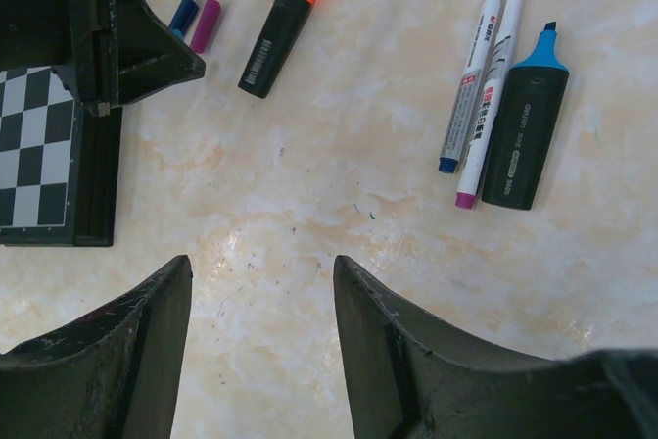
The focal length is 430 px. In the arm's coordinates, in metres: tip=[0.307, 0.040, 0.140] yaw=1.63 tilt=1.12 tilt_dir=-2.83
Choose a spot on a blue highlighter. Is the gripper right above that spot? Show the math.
Blue highlighter: at (189, 8)
Where the gripper would land: (361, 274)
Error right in the picture ≈ -0.133 m
Error up in the picture ≈ 0.217 m
Picture right, in the arm's axes = (cos(yaw), sin(yaw)) = (cos(1.63), sin(1.63)) = (-0.059, 0.998)
Picture up, in the arm's axes = (-sin(yaw), cos(yaw)) = (-0.998, -0.059)
Move = error right · picture right + error up · picture up = -0.133 · (-0.059, 0.998) + 0.217 · (-0.998, -0.059) = (-0.209, -0.146) m
New position = tip + move = (0.307, 0.040) + (-0.209, -0.146) = (0.098, -0.106) m
Length of the move = √((-0.209)² + (-0.146)²) = 0.255 m
Lined up (within 0.02 m)? 0.255 ≥ 0.02, so no
